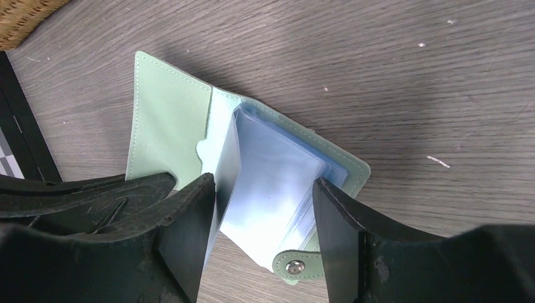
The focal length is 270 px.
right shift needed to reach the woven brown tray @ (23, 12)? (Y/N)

N

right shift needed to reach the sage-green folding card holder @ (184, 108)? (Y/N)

N

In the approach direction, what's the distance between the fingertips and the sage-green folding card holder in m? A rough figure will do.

0.05 m

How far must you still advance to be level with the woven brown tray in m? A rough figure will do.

0.15 m

